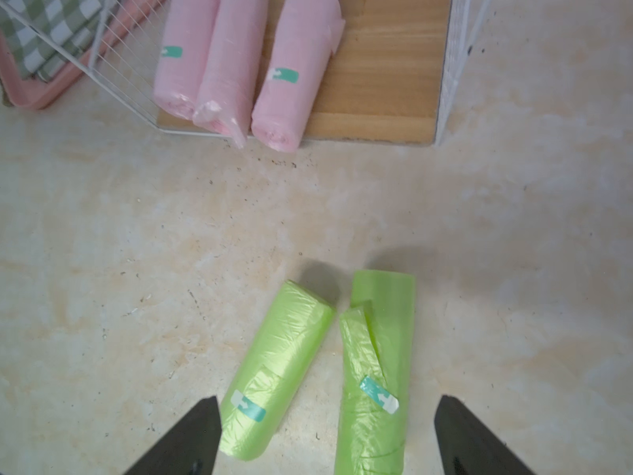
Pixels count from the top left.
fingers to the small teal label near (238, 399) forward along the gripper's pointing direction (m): 0.07
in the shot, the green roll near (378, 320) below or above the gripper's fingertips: above
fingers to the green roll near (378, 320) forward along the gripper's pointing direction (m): 0.09
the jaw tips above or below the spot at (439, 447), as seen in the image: above
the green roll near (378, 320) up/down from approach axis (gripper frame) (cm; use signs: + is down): 4
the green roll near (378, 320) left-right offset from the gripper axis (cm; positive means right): 3
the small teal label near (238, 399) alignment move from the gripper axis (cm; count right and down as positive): [-7, 10]
